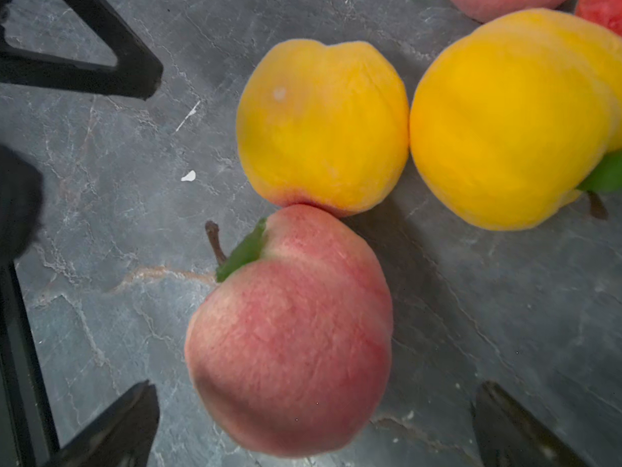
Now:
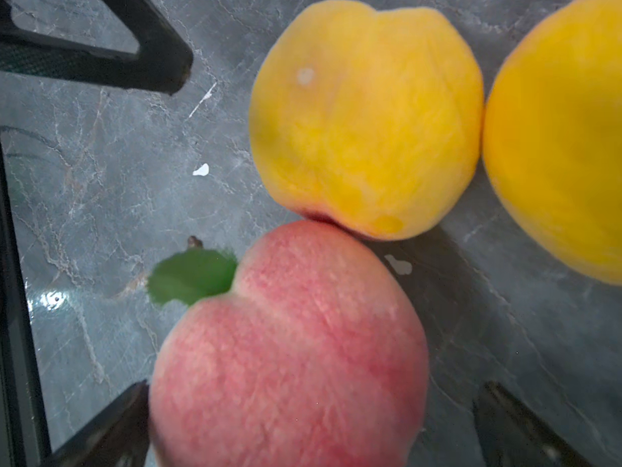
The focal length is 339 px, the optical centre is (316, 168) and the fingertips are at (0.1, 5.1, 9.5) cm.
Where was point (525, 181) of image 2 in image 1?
[438, 164]
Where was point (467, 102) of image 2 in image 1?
[396, 107]
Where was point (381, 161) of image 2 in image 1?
[337, 151]
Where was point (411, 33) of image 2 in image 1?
[352, 61]
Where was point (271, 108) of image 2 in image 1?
[255, 117]
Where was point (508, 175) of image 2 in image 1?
[426, 160]
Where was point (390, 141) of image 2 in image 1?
[342, 137]
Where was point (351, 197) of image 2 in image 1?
[317, 180]
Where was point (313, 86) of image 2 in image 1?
[286, 100]
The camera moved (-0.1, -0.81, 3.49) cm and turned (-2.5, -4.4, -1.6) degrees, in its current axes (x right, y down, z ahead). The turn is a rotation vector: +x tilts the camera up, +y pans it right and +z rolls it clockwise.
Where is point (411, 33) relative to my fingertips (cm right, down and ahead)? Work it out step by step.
In image 1: (352, 61)
Lens distortion: small
Corrected for the turn = (352, 61) rotated by (2.5, 4.4, 1.6) degrees = (383, 45)
Parallax in x = 383 - 411 = -28 px
Pixels from centre = 383 - 316 = 67 px
Depth = (focal length × move right - pixels from centre × move ahead) / parallax = (339 × (-0.1) - 67 × 3.49) / (-28) = (-33.9 - 233.83) / (-28) = -267.73 / (-28) = 9.6 cm
Right of the camera ≈ 2.7 cm
Down from the camera ≈ -3.5 cm
Offset = (right, down, depth) - fingertips = (2.7, -3.5, 9.6) - (0.1, 5.1, 9.5) = (2.6, -8.6, 0.1) cm
Between the fingers? no
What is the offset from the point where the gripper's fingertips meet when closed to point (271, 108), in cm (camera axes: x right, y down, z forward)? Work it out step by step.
In image 1: (255, 117)
Lens distortion: small, but non-square pixels can throw off triangulation
Depth ≈ 10.0 cm
Right of the camera = (x - centre x) × depth / focal length = (271 - 316) × 10.0 / 339 = -1.3 cm
Down from the camera = (y - centre y) × depth / focal length = (108 - 168) × 10.0 / 339 = -1.8 cm
Offset = (right, down, depth) - fingertips = (-1.3, -1.8, 10.0) - (0.1, 5.1, 9.5) = (-1.4, -6.9, 0.5) cm
Between the fingers? no
